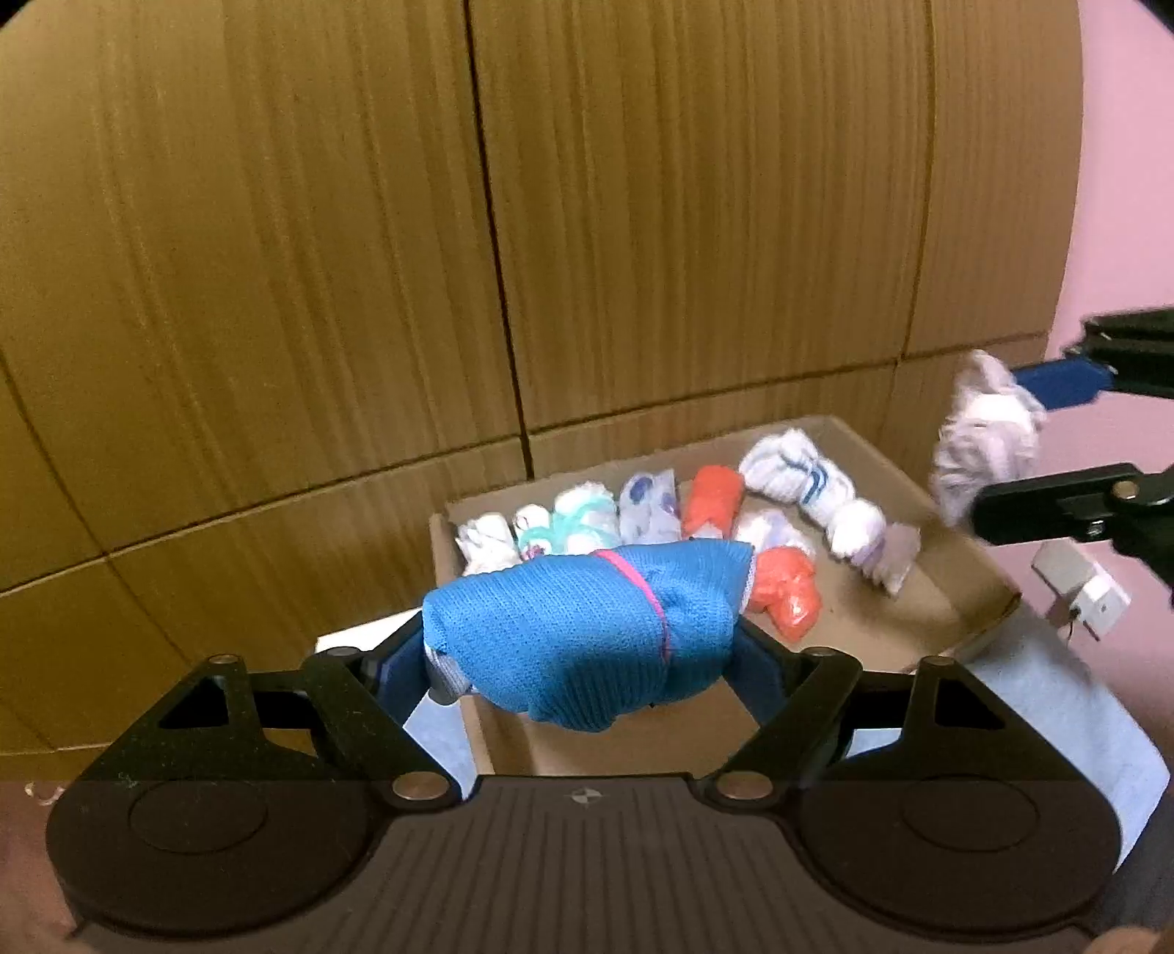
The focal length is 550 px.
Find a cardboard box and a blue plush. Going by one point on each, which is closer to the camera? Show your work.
Cardboard box: at (955, 594), depth: about 29.8 cm
Blue plush: at (560, 641), depth: about 11.1 cm
Compare the depths: 11.1 < 29.8
Closer: blue plush
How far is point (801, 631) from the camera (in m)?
0.29
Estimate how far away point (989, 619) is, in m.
0.27
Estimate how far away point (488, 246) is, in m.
0.26
